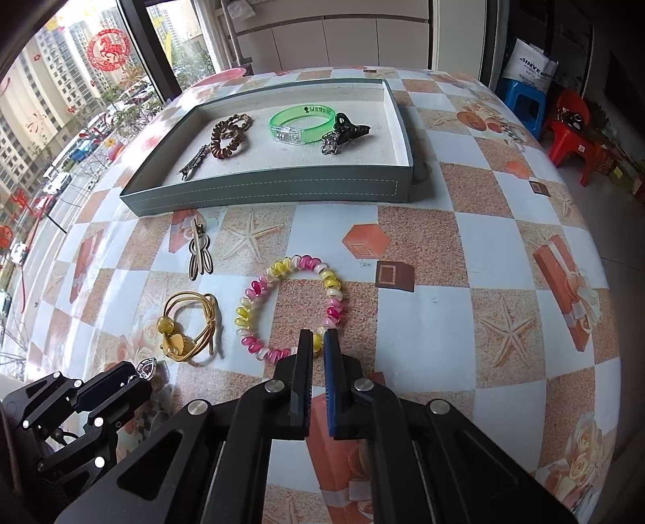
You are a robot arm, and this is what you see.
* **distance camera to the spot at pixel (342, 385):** 80 mm.
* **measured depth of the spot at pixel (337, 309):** 147 mm.
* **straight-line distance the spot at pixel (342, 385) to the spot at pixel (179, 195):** 208 mm.
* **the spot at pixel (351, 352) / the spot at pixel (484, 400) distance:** 89 mm.
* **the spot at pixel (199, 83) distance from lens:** 894 mm.
